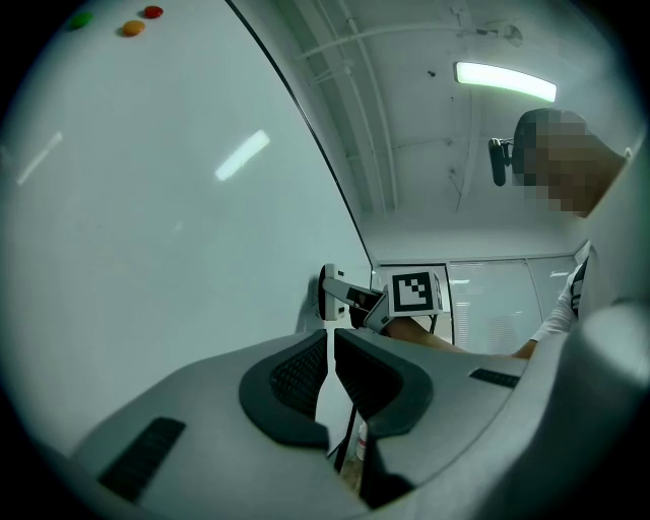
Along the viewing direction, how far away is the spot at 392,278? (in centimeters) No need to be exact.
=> About 21 cm from the camera.
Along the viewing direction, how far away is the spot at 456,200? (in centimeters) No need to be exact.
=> About 209 cm from the camera.
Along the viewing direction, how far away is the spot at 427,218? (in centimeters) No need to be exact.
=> About 219 cm from the camera.
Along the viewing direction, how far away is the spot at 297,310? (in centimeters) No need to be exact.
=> About 27 cm from the camera.
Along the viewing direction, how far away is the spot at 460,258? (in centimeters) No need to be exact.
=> About 165 cm from the camera.
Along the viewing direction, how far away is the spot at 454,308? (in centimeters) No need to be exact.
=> About 140 cm from the camera.
